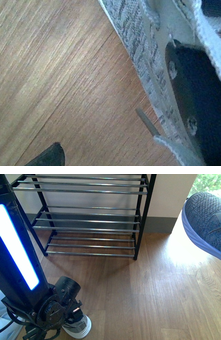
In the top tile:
[request] Please say if the floor sneaker at [133, 33] is on the left or right of the tool.
[reply] Left, I think.
[request] How far should I advance the hand so its fingertips are level with the floor sneaker at [133, 33]? I need it in centimetres. Roughly is fine.
[reply] Something like 2 cm.
[request] Please tell me how far I should go up or down in the tool frame to center on the floor sneaker at [133, 33]. I need it in centimetres. Roughly is fine.
[reply] Moving 4 cm up aligns it.
